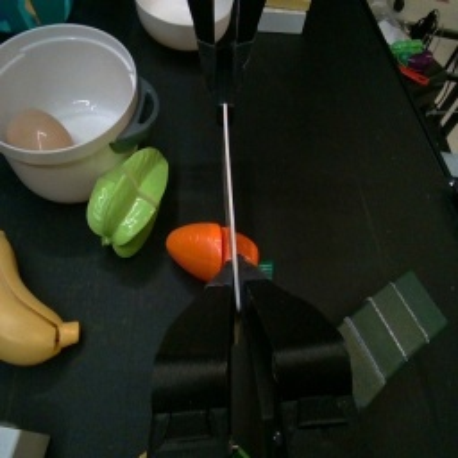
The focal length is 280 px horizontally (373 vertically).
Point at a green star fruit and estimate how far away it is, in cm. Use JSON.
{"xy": [122, 197], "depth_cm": 19.8}
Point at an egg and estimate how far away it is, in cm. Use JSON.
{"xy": [43, 131], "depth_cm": 21.8}
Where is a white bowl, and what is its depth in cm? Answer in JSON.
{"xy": [170, 29], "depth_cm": 32.1}
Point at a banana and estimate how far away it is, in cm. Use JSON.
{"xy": [27, 322], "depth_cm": 17.4}
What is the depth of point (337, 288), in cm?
24.1
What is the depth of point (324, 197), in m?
0.282
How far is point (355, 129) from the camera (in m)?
0.332
